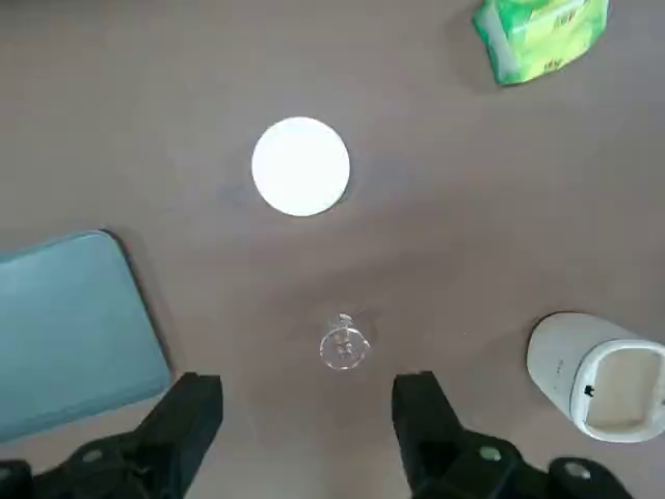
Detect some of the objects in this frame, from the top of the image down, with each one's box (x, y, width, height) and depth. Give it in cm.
- green plastic package: [474, 0, 135, 85]; 47.4 cm
- white round disc: [251, 117, 99, 99]; 50.7 cm
- blue tray: [0, 231, 170, 210]; 54.8 cm
- white plastic container: [527, 313, 138, 130]; 51.3 cm
- small clear glass: [320, 313, 50, 57]; 59.0 cm

